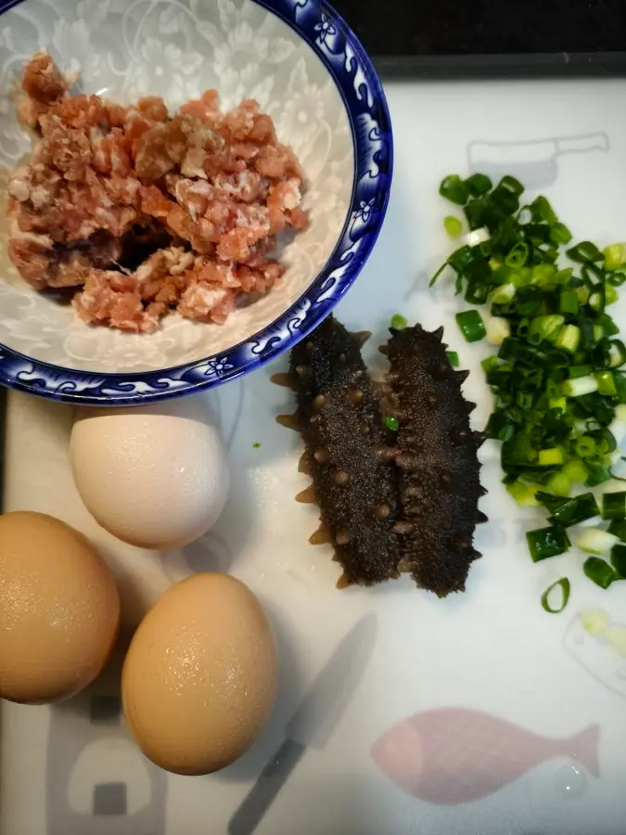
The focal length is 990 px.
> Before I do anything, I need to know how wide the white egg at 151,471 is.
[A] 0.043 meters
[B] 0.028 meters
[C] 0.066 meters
A
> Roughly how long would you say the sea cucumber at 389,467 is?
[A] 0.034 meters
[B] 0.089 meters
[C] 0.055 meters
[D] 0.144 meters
B
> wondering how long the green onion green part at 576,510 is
0.015 meters.
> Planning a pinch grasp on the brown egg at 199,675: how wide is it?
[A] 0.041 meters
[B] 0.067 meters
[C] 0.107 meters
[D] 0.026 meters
A
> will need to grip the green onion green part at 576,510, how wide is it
0.008 meters.
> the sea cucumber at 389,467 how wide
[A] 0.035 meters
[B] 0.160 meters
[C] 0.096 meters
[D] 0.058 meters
D
